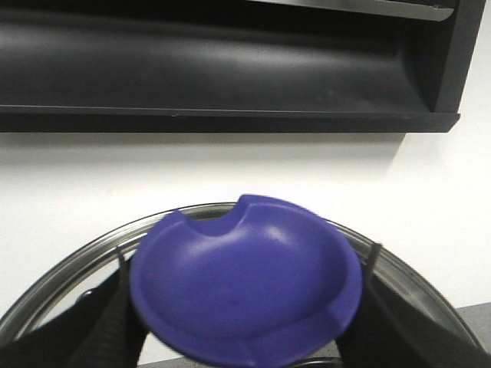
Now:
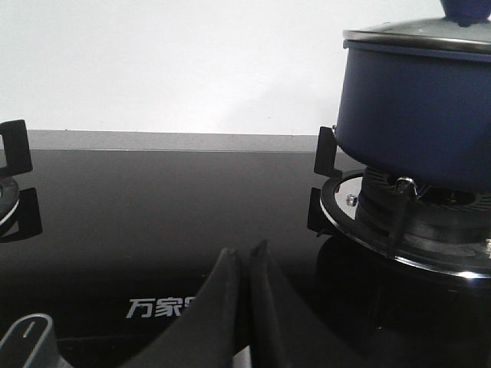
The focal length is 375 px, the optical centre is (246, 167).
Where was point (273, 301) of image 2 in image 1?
on the gripper
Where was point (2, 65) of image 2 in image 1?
out of view
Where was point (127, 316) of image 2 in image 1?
out of view
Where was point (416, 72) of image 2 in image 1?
out of view
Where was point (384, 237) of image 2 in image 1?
out of view
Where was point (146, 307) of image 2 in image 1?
out of view
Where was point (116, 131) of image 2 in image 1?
out of view
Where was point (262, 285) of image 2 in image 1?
on the gripper
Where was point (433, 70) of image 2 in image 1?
out of view
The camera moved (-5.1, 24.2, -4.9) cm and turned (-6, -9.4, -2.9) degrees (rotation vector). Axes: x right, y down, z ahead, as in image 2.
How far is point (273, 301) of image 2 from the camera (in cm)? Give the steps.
Match in image 1: it moves with the camera, so can't triangulate
Depth ≈ 7.6 cm
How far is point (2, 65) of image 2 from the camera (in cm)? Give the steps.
Match in image 1: out of view, so can't triangulate
Depth ≈ 48.1 cm
